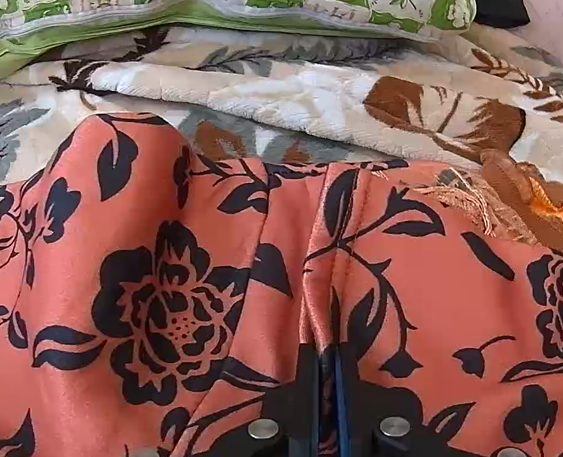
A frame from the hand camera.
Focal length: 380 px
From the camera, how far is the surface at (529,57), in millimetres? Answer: About 330 millimetres.
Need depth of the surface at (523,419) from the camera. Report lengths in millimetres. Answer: About 104 millimetres.
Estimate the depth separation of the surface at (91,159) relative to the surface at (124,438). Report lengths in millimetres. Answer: About 44 millimetres.
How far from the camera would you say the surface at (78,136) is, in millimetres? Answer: About 148 millimetres.
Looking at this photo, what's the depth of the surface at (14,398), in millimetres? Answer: About 108 millimetres.
